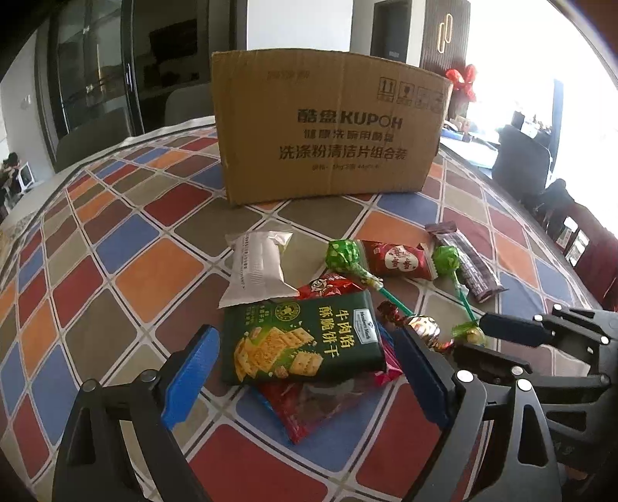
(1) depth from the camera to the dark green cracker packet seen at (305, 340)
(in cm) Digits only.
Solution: 11.1
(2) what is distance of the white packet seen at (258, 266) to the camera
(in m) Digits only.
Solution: 0.143
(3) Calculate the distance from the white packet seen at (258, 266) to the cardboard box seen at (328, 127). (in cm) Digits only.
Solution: 13.6
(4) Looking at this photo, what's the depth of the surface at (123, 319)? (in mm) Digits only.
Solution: 137
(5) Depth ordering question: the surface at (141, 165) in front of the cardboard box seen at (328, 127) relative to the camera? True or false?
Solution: false
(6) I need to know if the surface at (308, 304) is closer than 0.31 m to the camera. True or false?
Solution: true
